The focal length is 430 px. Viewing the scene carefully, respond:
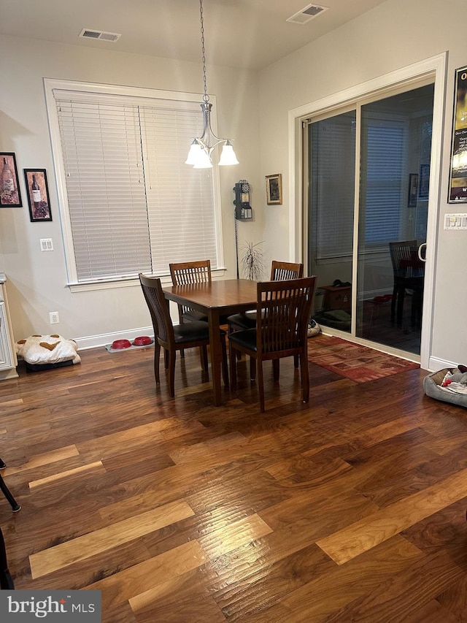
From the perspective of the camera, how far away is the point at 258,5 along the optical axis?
3.50 m

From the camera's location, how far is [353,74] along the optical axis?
395 centimetres

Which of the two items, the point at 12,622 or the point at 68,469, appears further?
the point at 68,469

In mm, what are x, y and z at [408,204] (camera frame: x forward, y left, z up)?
(3748, -1534, 935)

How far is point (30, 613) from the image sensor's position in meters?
1.40

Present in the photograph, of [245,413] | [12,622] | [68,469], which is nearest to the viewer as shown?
[12,622]

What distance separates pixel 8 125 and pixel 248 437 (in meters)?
3.63

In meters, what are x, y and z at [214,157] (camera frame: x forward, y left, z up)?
(5.13, 0.23, 1.85)

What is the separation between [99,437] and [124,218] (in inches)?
107

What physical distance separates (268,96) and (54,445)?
446 centimetres

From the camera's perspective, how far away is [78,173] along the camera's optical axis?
173 inches

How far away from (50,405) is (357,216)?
3.25 meters

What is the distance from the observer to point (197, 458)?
244 centimetres

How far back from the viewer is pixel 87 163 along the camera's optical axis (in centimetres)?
444

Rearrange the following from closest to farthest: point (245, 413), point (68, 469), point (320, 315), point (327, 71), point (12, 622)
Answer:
point (12, 622)
point (68, 469)
point (245, 413)
point (327, 71)
point (320, 315)

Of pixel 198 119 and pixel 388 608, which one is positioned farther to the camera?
pixel 198 119

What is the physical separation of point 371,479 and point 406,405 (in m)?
0.97

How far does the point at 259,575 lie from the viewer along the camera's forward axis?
5.33 ft

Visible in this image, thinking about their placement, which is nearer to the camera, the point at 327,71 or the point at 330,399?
the point at 330,399

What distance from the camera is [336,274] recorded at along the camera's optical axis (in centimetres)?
468

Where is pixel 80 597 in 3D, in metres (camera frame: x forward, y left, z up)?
(1.54, 0.55, -1.03)

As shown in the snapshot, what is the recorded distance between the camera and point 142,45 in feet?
14.0

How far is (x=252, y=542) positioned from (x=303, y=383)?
4.60ft
